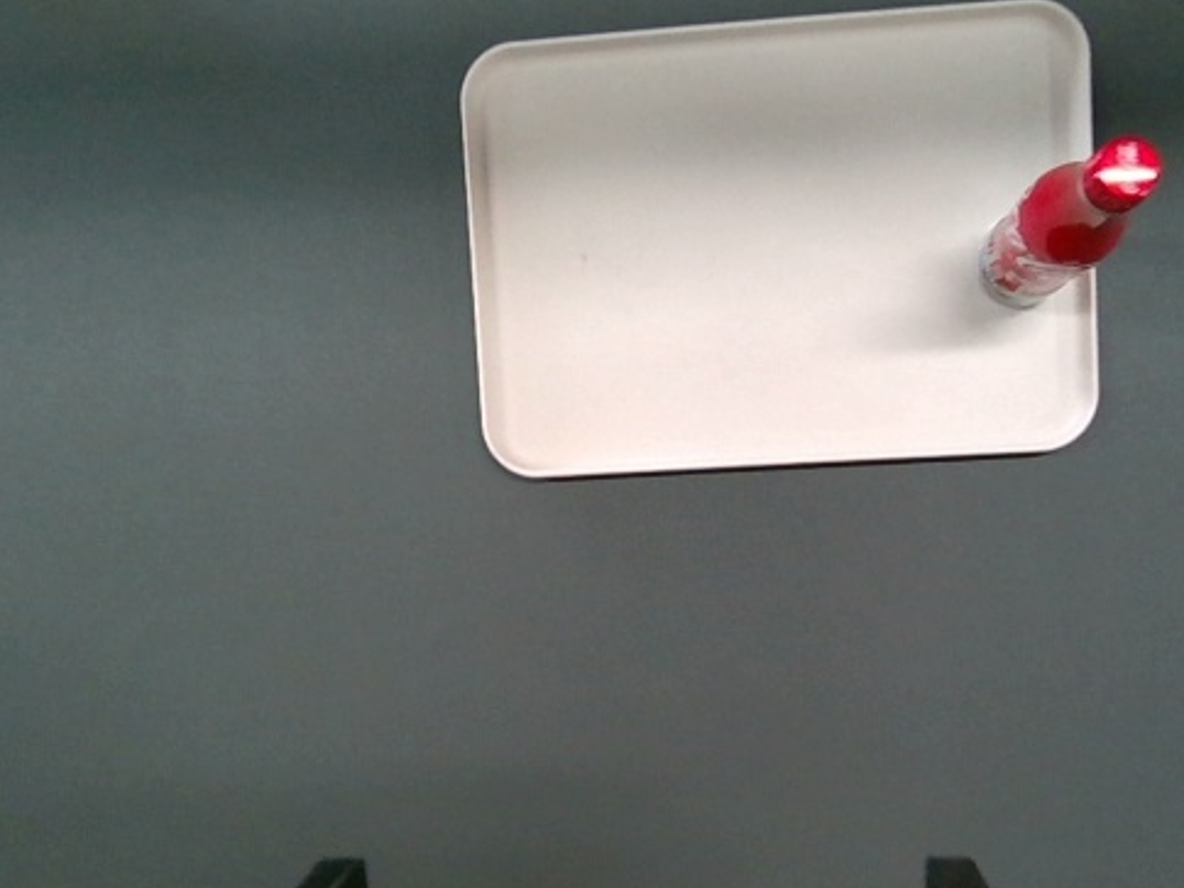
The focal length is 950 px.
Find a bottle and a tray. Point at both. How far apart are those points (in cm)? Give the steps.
Bottle: pixel (1058, 223), depth ≈ 43.0 cm
Tray: pixel (735, 258), depth ≈ 58.6 cm
Offset across the image ≈ 14.5 cm
Depth offset = 58.6 - 43.0 = 15.6 cm
Straight-line distance = sqrt(offset across the image^2 + depth offset^2) = sqrt(14.5^2 + 15.6^2) = 21.3 cm
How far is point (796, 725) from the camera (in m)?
0.609
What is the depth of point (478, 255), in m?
0.597
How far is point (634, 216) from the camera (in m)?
0.588
